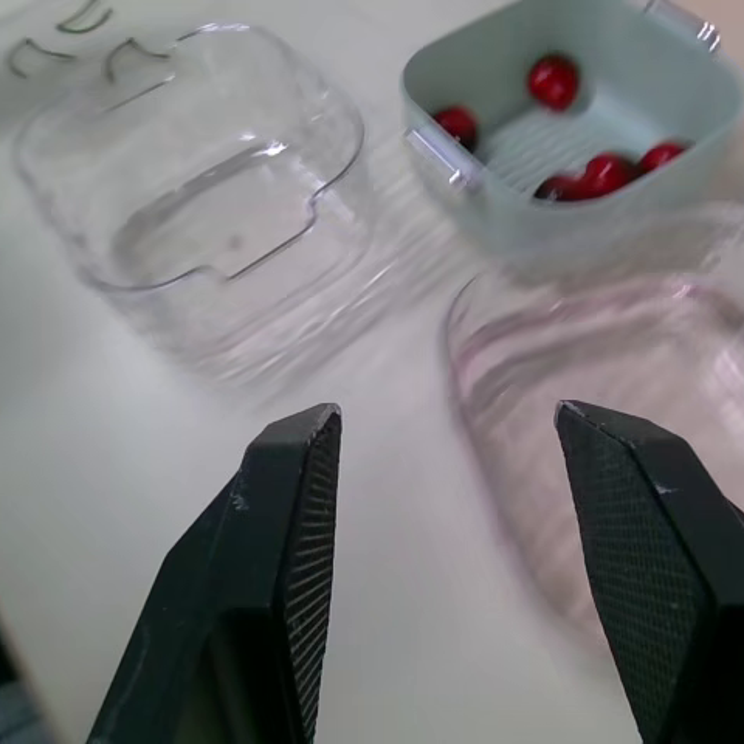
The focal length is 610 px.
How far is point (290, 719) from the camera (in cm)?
6.3
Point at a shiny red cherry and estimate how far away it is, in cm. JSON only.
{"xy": [555, 78], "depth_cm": 36.9}
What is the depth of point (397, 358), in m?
0.302
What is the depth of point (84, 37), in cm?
44.8
